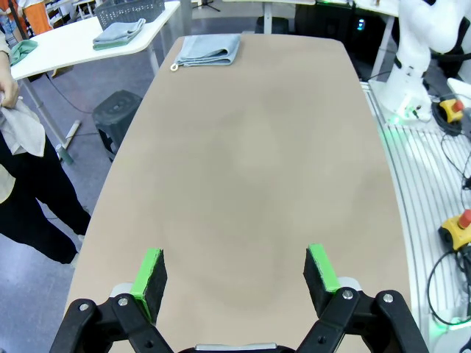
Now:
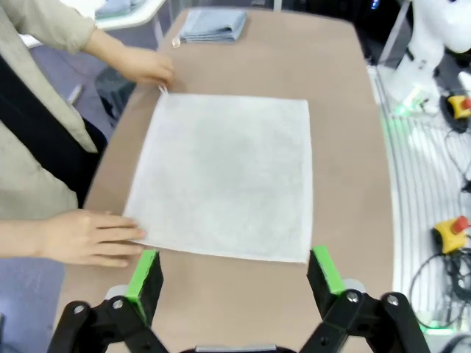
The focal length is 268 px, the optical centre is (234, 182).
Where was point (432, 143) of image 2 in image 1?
[429, 148]
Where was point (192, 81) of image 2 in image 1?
[191, 101]
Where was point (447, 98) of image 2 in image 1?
[439, 104]
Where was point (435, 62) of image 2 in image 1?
[423, 68]
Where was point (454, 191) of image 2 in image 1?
[456, 191]
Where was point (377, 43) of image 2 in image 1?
[367, 65]
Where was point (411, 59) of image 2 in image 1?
[400, 67]
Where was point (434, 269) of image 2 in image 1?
[447, 267]
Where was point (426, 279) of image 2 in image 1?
[441, 278]
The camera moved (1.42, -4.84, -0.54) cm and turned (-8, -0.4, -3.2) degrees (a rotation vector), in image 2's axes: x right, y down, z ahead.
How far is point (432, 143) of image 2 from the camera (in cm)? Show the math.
Match in image 1: (429, 148)
Lens distortion: too large to triangulate
Depth ≈ 68.5 cm
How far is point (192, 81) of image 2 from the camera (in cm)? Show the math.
Match in image 1: (191, 101)
Lens distortion: too large to triangulate
Depth ≈ 61.6 cm
